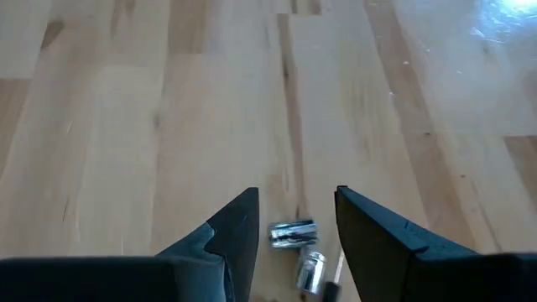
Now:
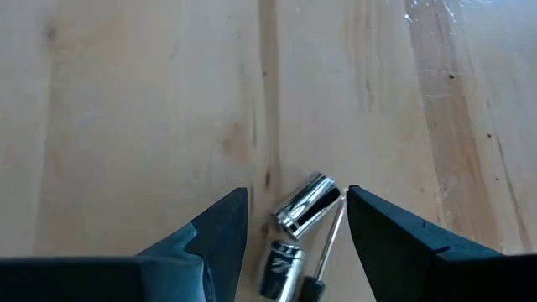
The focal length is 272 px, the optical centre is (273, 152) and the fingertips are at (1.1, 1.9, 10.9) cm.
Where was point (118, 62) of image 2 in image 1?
[198, 137]
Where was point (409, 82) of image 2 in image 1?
[396, 140]
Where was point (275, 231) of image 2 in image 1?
[304, 250]
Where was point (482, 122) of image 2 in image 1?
[455, 165]
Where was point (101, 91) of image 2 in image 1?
[188, 156]
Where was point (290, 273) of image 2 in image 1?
[316, 270]
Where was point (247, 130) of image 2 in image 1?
[281, 180]
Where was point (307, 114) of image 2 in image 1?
[323, 167]
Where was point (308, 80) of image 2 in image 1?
[323, 143]
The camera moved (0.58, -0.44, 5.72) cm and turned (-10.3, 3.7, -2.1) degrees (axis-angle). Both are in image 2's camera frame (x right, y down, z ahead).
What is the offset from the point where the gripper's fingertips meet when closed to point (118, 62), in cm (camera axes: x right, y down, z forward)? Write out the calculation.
Same point in image 1: (198, 137)
Lens distortion: small
Corrected for the turn = (198, 137) rotated by (10.3, -3.7, 2.1) degrees = (178, 83)
Shift in x = 178 - 118 = 60 px
Pixels from centre = 178 - 273 = -95 px
Depth = (focal length · move right - pixels from centre · move ahead) / shift = (272 · 0.58 - (-95) · 5.72) / 60 = (157.76 - (-543.4)) / 60 = 701.16 / 60 = 11.7 cm
Right of the camera = (x - centre x) · depth / focal length = (118 - 273) · 11.7 / 272 = -6.7 cm
Down from the camera = (y - centre y) · depth / focal length = (62 - 152) · 11.7 / 272 = -3.9 cm
From the fingertips = (right, down, depth) - fingertips = (-6.7, -3.9, 11.7) - (1.1, 1.9, 10.9) = (-7.8, -5.8, 0.8) cm
Between the fingers? no
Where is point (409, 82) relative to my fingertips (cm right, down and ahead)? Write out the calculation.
Same point in image 1: (396, 140)
Lens distortion: small
Corrected for the turn = (396, 140) rotated by (10.3, -3.7, 2.1) degrees = (379, 95)
Shift in x = 379 - 409 = -30 px
Pixels from centre = 379 - 273 = 106 px
Depth = (focal length · move right - pixels from centre · move ahead) / shift = (272 · 0.58 - 106 · 5.72) / (-30) = (157.76 - 606.32) / (-30) = -448.56 / (-30) = 15.0 cm
Right of the camera = (x - centre x) · depth / focal length = (409 - 273) · 15.0 / 272 = 7.5 cm
Down from the camera = (y - centre y) · depth / focal length = (82 - 152) · 15.0 / 272 = -3.9 cm
From the fingertips = (right, down, depth) - fingertips = (7.5, -3.9, 15.0) - (1.1, 1.9, 10.9) = (6.4, -5.8, 4.1) cm
Between the fingers? no
